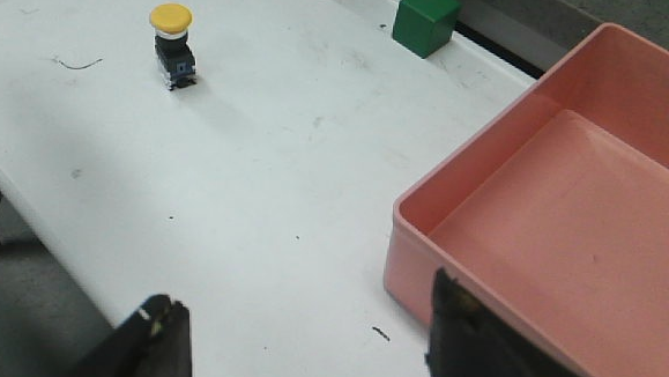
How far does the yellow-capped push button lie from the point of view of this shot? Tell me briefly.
The distance between the lens and the yellow-capped push button is 20.5 inches.
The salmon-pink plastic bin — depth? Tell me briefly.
The salmon-pink plastic bin has a depth from the camera of 19.8 inches.
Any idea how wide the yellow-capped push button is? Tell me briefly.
To grasp the yellow-capped push button, the gripper must open about 1.4 inches.
